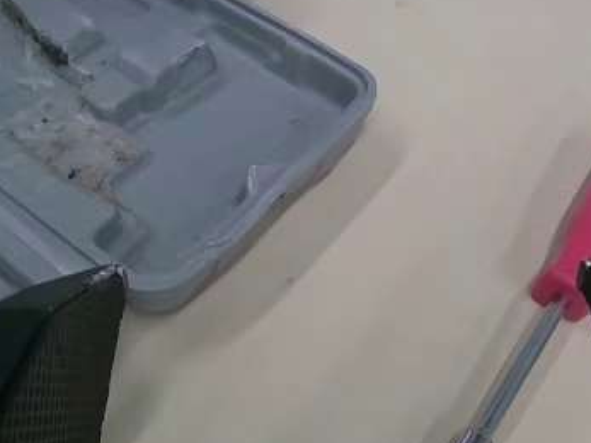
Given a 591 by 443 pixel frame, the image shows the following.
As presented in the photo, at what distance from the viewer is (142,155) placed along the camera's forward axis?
0.230 metres

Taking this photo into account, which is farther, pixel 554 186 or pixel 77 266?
pixel 554 186

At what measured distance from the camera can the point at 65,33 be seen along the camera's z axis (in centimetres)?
25.2

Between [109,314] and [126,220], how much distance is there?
11.9 cm

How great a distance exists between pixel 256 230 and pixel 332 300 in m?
0.035

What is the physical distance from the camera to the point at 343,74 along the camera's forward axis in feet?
0.801

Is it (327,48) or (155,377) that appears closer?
(155,377)

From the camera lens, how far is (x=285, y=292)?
0.212 metres

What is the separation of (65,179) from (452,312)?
0.425ft

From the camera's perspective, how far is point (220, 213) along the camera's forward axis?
218 mm

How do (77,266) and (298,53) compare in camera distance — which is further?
(298,53)

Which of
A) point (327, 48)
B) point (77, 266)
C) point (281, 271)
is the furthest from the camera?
point (327, 48)

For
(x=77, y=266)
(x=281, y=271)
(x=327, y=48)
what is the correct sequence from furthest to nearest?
(x=327, y=48)
(x=281, y=271)
(x=77, y=266)

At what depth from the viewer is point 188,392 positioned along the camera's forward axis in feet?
0.621

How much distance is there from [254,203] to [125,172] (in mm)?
51

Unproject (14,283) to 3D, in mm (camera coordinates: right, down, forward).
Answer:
(-79, 18, 189)

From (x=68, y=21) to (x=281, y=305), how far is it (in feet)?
0.458

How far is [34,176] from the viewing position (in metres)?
0.208

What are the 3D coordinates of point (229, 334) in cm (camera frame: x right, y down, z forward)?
(-2.0, 3.4, 20.1)

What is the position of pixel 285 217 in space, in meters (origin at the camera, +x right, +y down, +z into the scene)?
(-0.003, -0.002, 0.229)

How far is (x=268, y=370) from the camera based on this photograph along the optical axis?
196 mm

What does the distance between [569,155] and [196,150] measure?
14.6 cm

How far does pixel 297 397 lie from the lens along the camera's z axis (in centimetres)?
19.4
